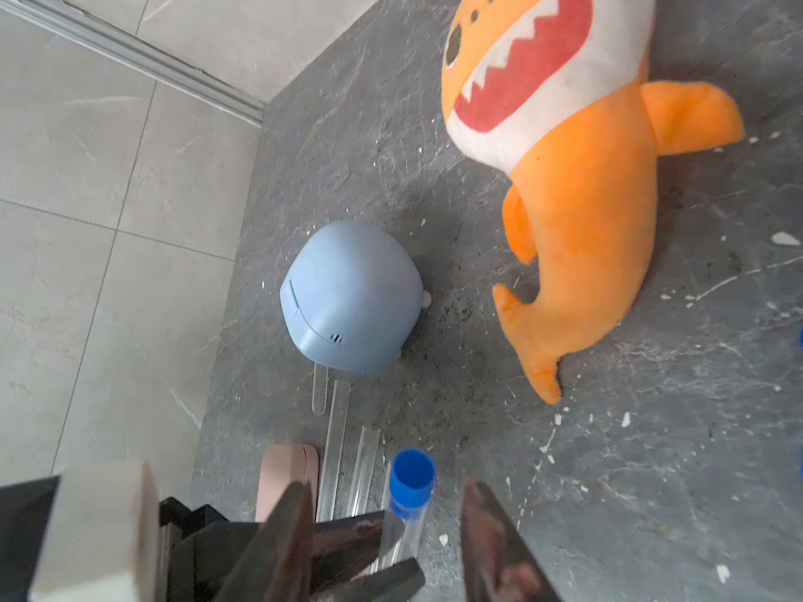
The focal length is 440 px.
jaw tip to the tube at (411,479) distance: 6cm
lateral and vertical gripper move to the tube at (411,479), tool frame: right: 1cm / down: 4cm
